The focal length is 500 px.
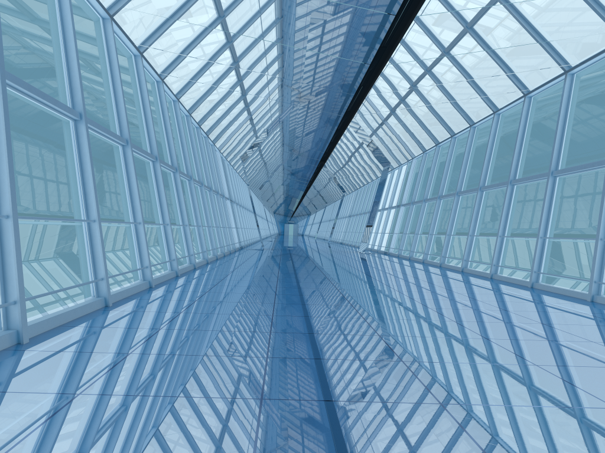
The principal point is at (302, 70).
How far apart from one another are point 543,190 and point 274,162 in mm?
19523

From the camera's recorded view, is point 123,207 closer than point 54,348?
No

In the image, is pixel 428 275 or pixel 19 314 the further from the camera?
pixel 428 275

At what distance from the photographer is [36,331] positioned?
165 inches

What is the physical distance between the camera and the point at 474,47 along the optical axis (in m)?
8.11

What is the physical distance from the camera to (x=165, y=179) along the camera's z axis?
74.5 feet

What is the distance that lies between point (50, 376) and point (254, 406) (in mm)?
1365

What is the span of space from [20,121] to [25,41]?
24.0ft

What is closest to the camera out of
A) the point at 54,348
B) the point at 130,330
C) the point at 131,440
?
the point at 131,440

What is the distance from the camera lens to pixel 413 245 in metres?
19.4

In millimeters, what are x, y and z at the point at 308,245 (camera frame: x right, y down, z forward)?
(408, 11510, 32886)

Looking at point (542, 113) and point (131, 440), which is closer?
point (131, 440)

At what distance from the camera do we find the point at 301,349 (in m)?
4.00

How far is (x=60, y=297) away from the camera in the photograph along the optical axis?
84.0 ft

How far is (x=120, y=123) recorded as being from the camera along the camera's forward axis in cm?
844

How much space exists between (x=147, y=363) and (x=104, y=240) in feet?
73.0

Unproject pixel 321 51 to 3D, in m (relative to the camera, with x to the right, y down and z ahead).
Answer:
(0.31, -0.32, 8.19)

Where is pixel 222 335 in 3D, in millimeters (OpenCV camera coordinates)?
(-704, 2335, 4400)

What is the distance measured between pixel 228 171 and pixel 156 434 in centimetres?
2263

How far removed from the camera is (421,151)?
22131mm

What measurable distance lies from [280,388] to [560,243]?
33847 millimetres

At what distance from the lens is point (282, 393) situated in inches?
114

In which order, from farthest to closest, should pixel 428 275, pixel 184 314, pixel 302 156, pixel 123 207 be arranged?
pixel 123 207, pixel 302 156, pixel 428 275, pixel 184 314
